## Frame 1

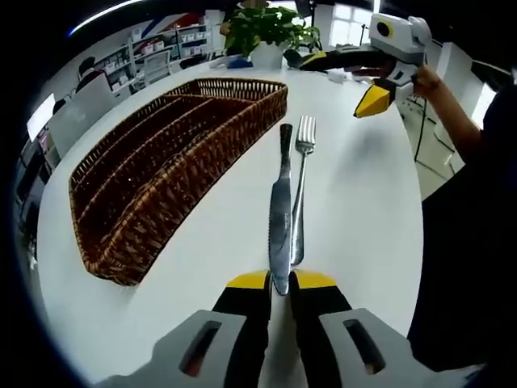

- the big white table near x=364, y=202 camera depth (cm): 16.5
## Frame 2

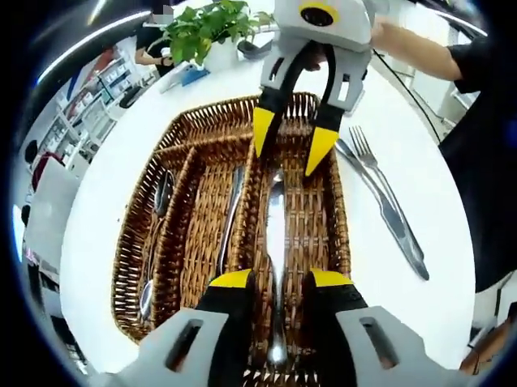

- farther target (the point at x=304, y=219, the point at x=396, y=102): point at x=396, y=102
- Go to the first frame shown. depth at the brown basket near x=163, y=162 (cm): 17.9
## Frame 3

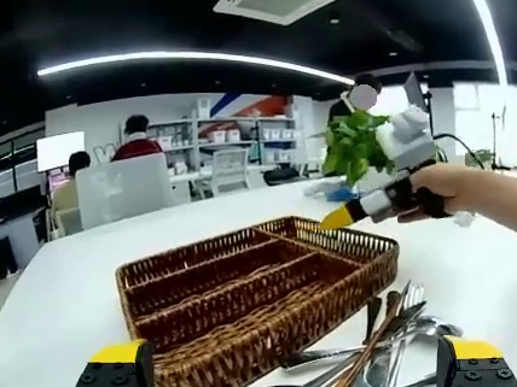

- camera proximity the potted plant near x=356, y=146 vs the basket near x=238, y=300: basket
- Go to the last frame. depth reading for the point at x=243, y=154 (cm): 267.0
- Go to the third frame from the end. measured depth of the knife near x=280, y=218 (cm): 14.6
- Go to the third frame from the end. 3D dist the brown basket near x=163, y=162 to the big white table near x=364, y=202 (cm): 24.2
